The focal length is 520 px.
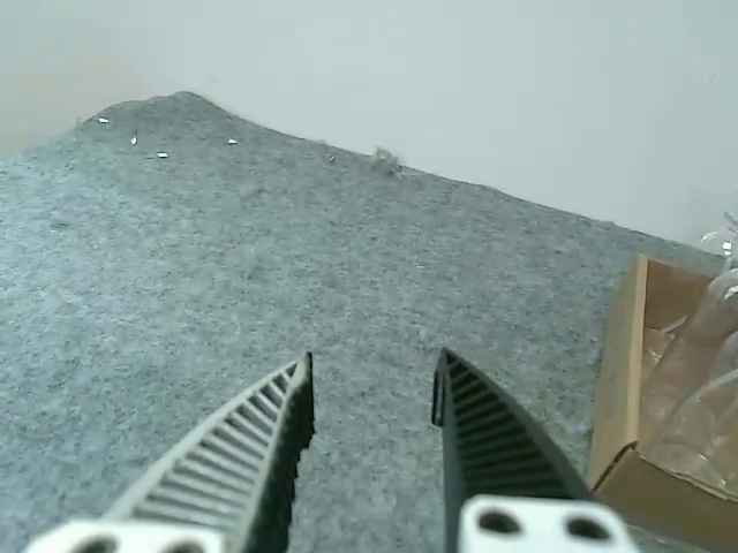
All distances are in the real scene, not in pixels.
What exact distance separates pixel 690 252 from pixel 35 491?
48.7 cm

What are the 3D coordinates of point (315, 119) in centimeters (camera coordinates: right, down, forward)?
(-5.5, -17.1, 55.6)

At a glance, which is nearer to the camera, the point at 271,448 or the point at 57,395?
the point at 271,448

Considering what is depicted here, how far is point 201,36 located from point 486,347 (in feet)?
1.491

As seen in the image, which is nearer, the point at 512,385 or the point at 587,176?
the point at 512,385

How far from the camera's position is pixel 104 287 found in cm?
36.1

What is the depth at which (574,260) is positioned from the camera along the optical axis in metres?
0.421

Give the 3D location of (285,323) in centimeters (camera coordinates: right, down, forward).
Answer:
(-5.4, 2.9, 34.2)

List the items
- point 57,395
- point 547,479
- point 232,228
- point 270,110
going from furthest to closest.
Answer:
point 270,110, point 232,228, point 57,395, point 547,479

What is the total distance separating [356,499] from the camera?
0.821 ft

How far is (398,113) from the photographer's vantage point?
1.676 ft

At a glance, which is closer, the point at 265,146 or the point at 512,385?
the point at 512,385

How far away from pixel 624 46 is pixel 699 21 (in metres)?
0.050

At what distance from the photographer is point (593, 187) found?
46.8 centimetres

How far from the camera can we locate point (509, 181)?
500 millimetres

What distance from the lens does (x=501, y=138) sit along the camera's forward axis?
480 mm

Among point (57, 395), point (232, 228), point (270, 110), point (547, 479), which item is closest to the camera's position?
point (547, 479)

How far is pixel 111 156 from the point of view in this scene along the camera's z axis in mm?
501

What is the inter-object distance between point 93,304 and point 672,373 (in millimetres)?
351

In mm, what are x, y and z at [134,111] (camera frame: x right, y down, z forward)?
(-256, -185, 574)

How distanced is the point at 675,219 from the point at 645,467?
0.996ft

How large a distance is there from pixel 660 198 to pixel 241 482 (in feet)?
1.524

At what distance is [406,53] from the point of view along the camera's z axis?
474mm
